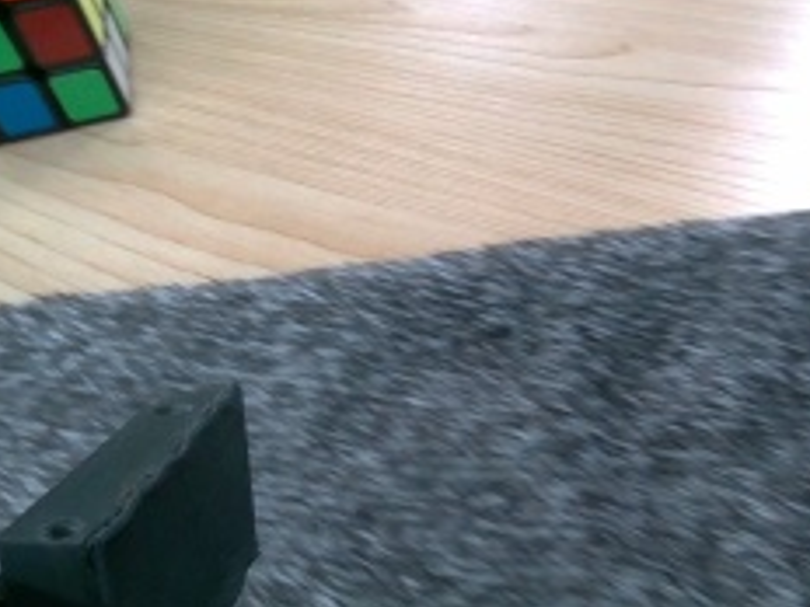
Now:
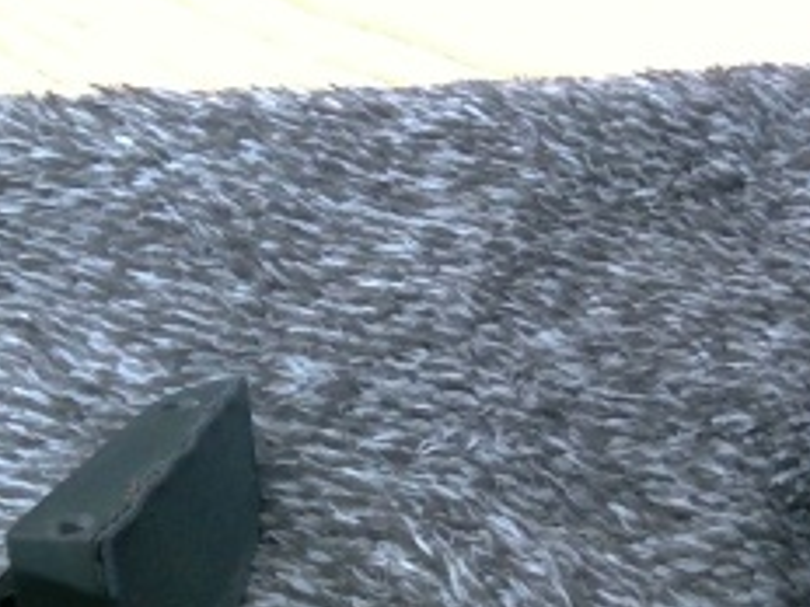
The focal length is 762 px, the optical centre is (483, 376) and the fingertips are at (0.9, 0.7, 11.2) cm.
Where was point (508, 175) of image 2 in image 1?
[334, 339]
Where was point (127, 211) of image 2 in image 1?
[57, 386]
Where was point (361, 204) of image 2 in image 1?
[228, 368]
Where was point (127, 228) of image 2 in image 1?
[56, 399]
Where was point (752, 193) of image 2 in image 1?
[516, 338]
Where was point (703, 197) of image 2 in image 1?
[479, 343]
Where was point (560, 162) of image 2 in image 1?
[371, 326]
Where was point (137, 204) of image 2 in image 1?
[65, 380]
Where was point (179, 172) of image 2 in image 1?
[96, 355]
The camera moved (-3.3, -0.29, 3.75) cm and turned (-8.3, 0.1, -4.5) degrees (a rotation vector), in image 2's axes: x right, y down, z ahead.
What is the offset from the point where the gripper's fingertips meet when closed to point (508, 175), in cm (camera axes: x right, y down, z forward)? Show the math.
In image 1: (334, 339)
Lens distortion: small
Corrected for the turn = (334, 339) rotated by (8.3, -0.1, 4.5) degrees = (338, 215)
Disparity in x = 338 - 508 = -170 px
Pixels from centre = 338 - 483 = -145 px
Depth = (focal length * move right - pixels from centre * move ahead) / disparity = (762 * (-3.3) - (-145) * 3.75) / (-170) = (-2514.6 - (-543.75)) / (-170) = -1970.85 / (-170) = 11.6 cm
Right of the camera = (x - centre x) * depth / focal length = (508 - 483) * 11.6 / 762 = 0.4 cm
Down from the camera = (y - centre y) * depth / focal length = (175 - 376) * 11.6 / 762 = -3.1 cm
Offset = (right, down, depth) - fingertips = (0.4, -3.1, 11.6) - (0.9, 0.7, 11.2) = (-0.5, -3.8, 0.4) cm
Between the fingers? no
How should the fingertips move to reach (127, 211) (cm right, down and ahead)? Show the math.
In image 1: (57, 386)
Lens distortion: small
Corrected for the turn = (57, 386) rotated by (8.3, -0.1, 4.5) degrees = (55, 241)
Disparity in x = 55 - 127 = -72 px
Pixels from centre = 55 - 483 = -428 px
Depth = (focal length * move right - pixels from centre * move ahead) / disparity = (762 * (-3.3) - (-428) * 3.75) / (-72) = (-2514.6 - (-1605)) / (-72) = -909.6 / (-72) = 12.6 cm
Right of the camera = (x - centre x) * depth / focal length = (127 - 483) * 12.6 / 762 = -5.9 cm
Down from the camera = (y - centre y) * depth / focal length = (211 - 376) * 12.6 / 762 = -2.7 cm
Offset = (right, down, depth) - fingertips = (-5.9, -2.7, 12.6) - (0.9, 0.7, 11.2) = (-6.8, -3.4, 1.4) cm
Between the fingers? no
